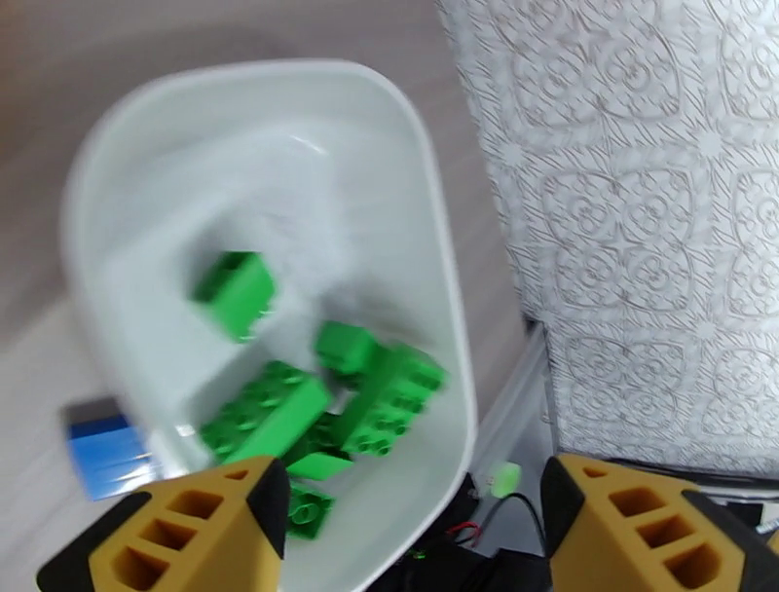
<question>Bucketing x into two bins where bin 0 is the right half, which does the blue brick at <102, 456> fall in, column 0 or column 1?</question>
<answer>Column 1.</answer>
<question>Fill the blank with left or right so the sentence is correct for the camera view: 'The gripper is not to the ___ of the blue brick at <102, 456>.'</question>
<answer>Left.</answer>
